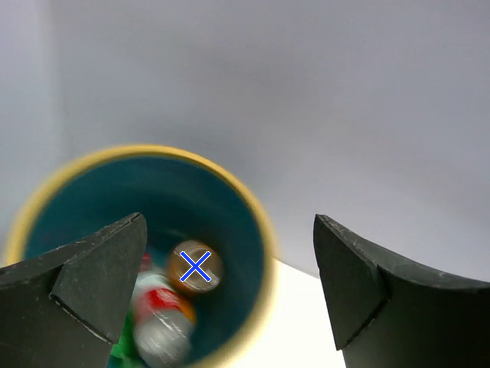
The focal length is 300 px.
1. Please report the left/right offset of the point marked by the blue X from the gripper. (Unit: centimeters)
Estimate: 5.5 cm left.
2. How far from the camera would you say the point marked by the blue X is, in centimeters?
Close to 41.2 cm.
